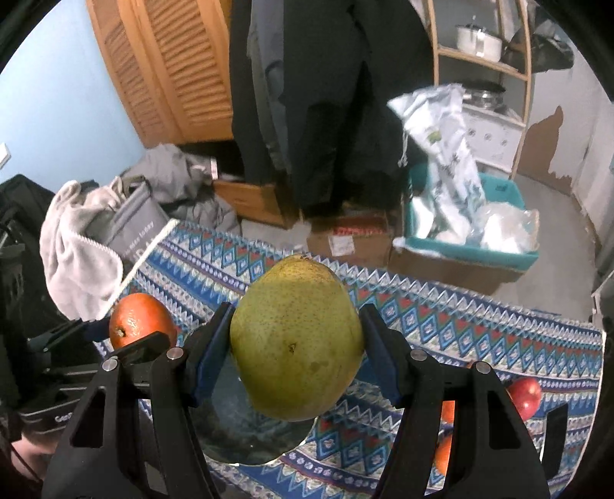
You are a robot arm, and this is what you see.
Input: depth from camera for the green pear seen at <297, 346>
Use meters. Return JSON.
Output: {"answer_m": 0.086}
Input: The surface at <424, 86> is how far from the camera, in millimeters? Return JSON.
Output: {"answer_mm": 426}
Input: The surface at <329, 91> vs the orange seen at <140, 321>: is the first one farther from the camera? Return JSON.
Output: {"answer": true}
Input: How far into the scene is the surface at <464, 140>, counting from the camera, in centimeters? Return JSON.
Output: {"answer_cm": 43.4}
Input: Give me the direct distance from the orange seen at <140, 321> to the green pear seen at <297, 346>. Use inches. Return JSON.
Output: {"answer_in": 5.2}
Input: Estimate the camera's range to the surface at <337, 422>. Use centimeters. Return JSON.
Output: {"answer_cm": 24.5}
